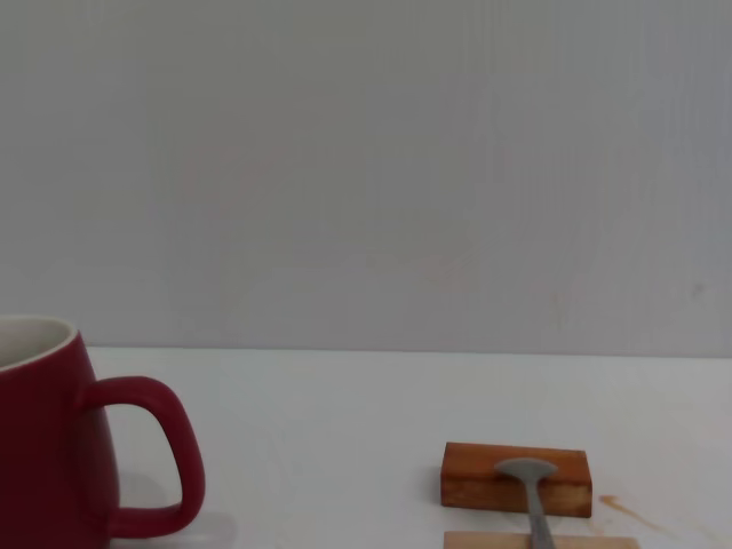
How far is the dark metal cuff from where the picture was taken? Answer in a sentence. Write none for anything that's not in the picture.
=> none
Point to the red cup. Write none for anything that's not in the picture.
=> (69, 447)
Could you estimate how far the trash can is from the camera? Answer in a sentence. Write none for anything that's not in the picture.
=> none
